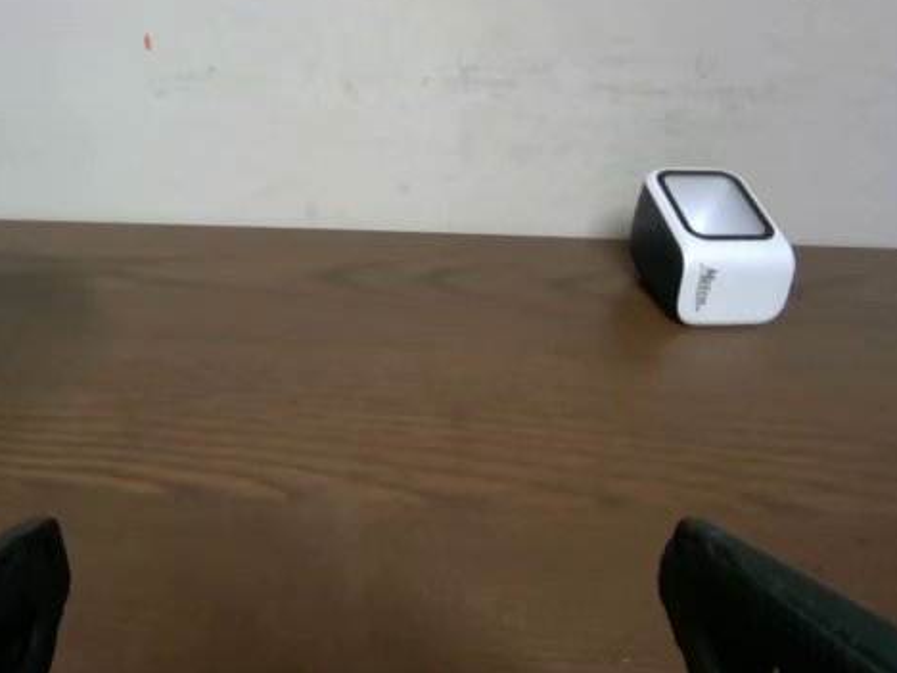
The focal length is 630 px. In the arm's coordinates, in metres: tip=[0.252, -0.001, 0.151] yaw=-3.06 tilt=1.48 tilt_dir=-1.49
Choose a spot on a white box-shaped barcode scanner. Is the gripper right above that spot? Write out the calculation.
White box-shaped barcode scanner: pixel (710, 246)
Spot straight below the gripper: below the picture
Gap right in the picture ~ 0.252 m
Gap up in the picture ~ 0.347 m
Picture right, in the arm's axes = (cos(yaw), sin(yaw)) = (cos(-3.06), sin(-3.06)) = (-0.997, -0.082)
Picture up, in the arm's axes = (-sin(yaw), cos(yaw)) = (0.082, -0.997)
Move = gap right * picture right + gap up * picture up = 0.252 * (-0.997, -0.082) + 0.347 * (0.082, -0.997) = (-0.223, -0.367) m
Target = tip + move = (0.252, -0.001) + (-0.223, -0.367) = (0.029, -0.368) m
Distance to move = sqrt((-0.223)**2 + (-0.367)**2) = 0.429 m
Lined up (within 0.02 m)? 0.429 >= 0.02, so no
